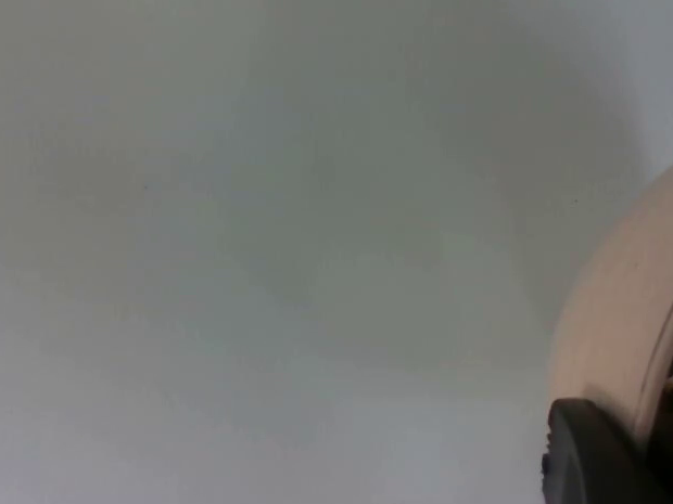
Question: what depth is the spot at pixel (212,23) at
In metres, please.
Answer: The camera is 0.208 metres from the spot at pixel (212,23).

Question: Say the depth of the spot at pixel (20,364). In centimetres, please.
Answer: 20.3 centimetres from the camera.

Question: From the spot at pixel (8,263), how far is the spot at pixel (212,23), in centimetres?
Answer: It comes to 9.5 centimetres.

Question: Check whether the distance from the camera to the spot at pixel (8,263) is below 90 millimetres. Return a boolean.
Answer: false

